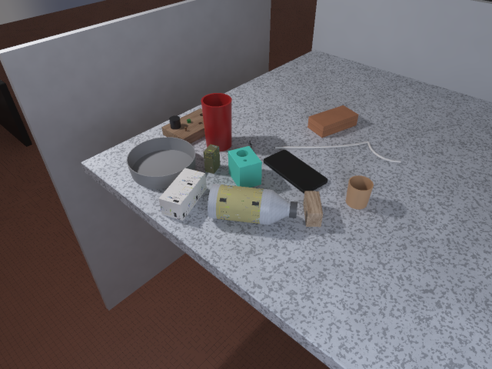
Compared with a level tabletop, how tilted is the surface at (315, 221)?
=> 90°
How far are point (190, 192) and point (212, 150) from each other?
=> 12.5 cm
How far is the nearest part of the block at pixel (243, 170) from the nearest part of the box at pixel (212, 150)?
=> 2.8 cm
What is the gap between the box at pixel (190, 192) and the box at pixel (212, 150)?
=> 4.9 cm
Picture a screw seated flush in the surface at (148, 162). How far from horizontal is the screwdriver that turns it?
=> 90°
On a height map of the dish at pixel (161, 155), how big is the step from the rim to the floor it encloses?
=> 3.2 cm
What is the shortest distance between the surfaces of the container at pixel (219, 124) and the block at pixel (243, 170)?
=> 8.0 cm
